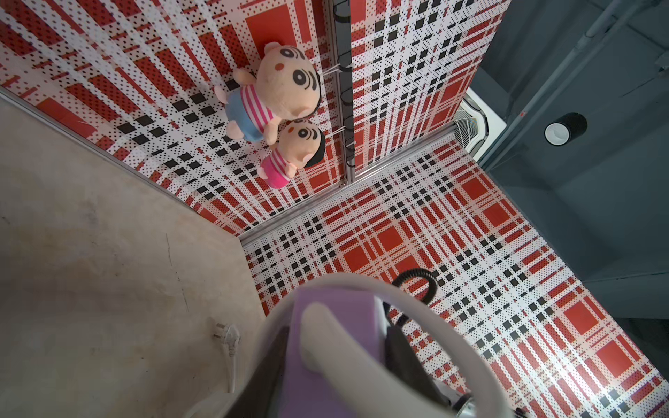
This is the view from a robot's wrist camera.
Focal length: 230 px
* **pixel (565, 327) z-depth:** 0.715 meters
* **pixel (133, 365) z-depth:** 0.277 meters
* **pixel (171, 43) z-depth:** 0.356 meters
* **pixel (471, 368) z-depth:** 0.068 meters
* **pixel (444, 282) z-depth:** 0.790 meters
